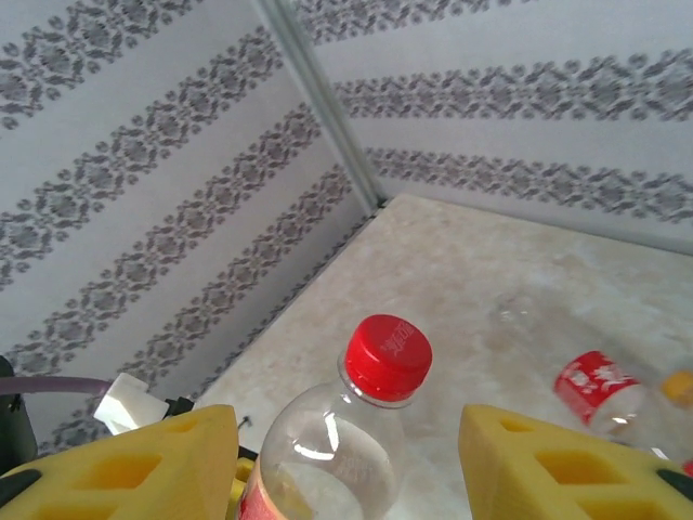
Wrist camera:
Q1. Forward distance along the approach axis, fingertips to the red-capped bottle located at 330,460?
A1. Still 50 mm.

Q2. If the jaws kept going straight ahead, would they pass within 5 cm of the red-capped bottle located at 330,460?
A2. no

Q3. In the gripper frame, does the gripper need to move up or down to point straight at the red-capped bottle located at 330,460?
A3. The gripper should go down.

